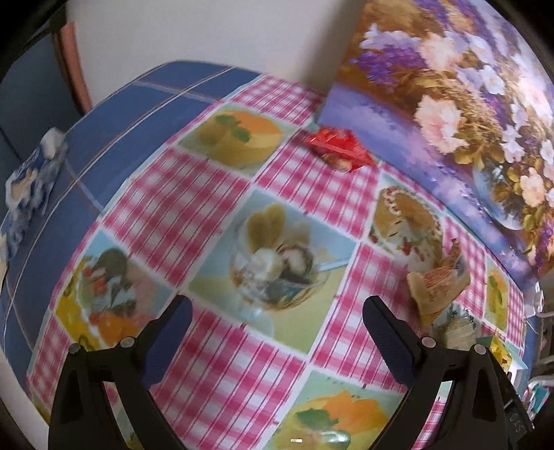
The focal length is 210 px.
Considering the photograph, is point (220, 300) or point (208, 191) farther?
point (208, 191)

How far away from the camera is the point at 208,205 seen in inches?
7.69

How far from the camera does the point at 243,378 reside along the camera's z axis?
13.9cm

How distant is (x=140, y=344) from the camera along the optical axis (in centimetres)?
6.2

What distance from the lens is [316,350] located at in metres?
0.155

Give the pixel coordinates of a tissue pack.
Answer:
(31, 173)

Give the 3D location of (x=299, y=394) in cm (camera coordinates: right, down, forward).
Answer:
(1.9, 12.7, 13.7)

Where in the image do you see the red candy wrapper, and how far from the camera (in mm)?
(338,147), 184 mm

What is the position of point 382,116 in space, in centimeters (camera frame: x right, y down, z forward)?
(13.8, -15.7, 21.8)

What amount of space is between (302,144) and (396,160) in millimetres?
134

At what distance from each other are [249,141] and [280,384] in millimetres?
255

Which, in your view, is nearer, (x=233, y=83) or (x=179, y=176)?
(x=179, y=176)

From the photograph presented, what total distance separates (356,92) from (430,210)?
187 millimetres

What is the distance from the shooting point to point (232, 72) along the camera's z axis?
1.055ft

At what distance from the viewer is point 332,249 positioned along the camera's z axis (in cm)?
19.3

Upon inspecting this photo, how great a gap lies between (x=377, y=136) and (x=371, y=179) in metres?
0.067

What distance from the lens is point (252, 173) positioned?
21.6cm

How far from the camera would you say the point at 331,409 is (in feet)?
0.435

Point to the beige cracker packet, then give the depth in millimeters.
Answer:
[438, 284], 154 millimeters

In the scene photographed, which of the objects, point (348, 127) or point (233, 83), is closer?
point (348, 127)
